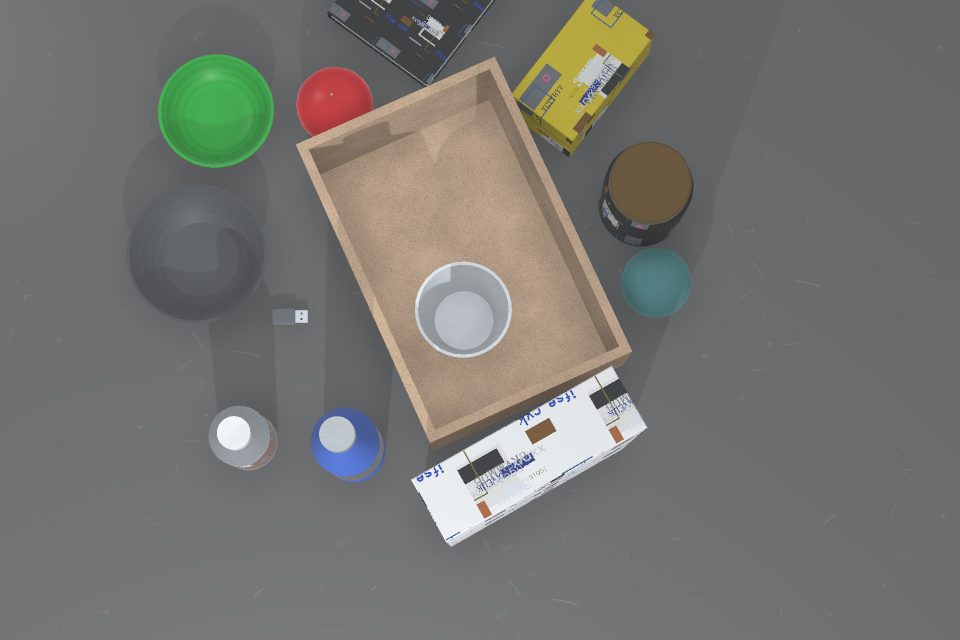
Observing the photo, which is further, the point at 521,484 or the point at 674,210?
the point at 674,210

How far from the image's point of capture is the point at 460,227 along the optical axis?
1.903 m

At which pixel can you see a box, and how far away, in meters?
(529, 456), 1.584 meters

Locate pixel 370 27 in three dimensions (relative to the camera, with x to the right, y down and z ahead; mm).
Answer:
(-107, -285, 1913)

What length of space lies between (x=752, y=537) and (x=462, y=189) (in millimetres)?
436

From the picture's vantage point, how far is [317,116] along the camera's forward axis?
73.11 inches

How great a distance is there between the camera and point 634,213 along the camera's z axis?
5.860 ft

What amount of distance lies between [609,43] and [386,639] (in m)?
0.602

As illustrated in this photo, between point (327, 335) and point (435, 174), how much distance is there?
18.9 cm

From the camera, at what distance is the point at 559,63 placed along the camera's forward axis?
1.852 meters

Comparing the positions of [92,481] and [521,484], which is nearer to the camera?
[521,484]

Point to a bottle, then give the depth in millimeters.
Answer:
(243, 438), 1761 millimeters

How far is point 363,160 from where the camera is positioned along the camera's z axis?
191.2cm

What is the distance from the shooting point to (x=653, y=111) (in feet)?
6.303

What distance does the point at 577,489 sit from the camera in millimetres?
1874

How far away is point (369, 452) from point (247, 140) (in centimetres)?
36.7

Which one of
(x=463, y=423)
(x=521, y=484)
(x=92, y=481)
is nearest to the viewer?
(x=521, y=484)

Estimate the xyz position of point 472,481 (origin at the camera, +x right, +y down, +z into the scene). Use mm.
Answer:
(-6, 130, 1581)

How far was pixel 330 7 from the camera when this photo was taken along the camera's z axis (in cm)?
193.5
